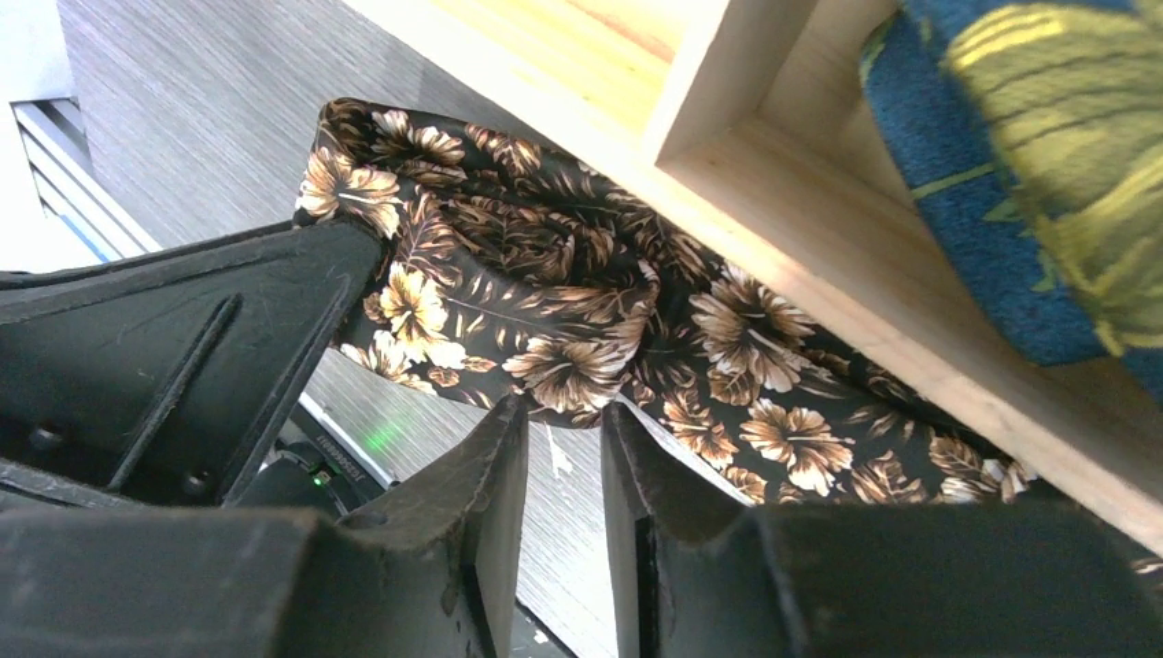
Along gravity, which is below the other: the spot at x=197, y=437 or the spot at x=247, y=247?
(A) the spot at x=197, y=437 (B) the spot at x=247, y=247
B
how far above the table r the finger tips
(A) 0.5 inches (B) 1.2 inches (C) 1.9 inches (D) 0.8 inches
B
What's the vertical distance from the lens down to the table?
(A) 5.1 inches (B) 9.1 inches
A
